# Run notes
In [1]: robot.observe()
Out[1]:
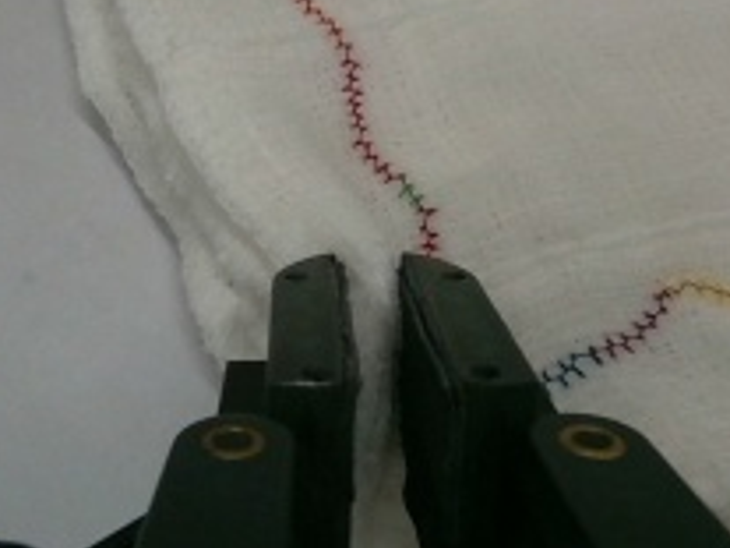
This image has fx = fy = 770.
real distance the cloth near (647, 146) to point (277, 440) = 73 millimetres
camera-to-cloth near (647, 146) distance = 111 millimetres
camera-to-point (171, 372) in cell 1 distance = 113 millimetres
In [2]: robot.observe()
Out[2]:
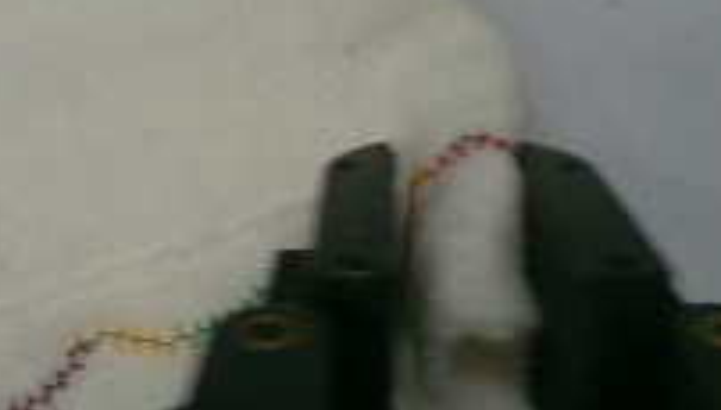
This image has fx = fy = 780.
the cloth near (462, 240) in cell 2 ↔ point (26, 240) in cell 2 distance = 55 millimetres
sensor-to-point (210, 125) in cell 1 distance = 100 millimetres
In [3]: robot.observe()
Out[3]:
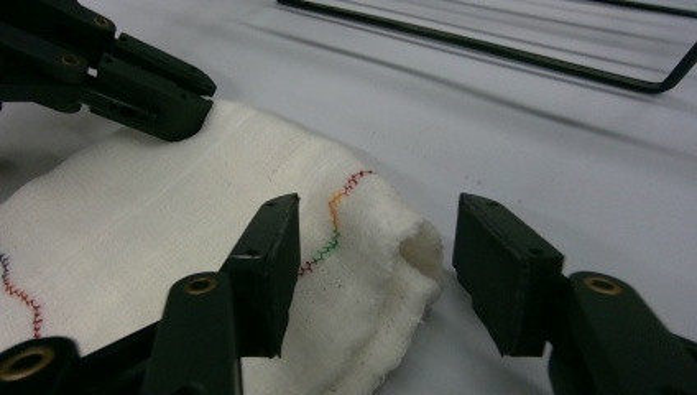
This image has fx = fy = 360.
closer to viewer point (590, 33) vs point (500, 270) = point (500, 270)
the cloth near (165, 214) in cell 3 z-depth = 127 millimetres
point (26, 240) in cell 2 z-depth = 100 millimetres
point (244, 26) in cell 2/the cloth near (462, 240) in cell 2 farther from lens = point (244, 26) in cell 2
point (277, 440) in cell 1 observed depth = 66 millimetres
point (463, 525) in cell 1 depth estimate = 73 millimetres
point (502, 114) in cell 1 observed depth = 112 millimetres
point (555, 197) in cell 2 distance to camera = 80 millimetres
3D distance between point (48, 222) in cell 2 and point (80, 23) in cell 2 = 40 millimetres
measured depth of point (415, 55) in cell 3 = 170 millimetres
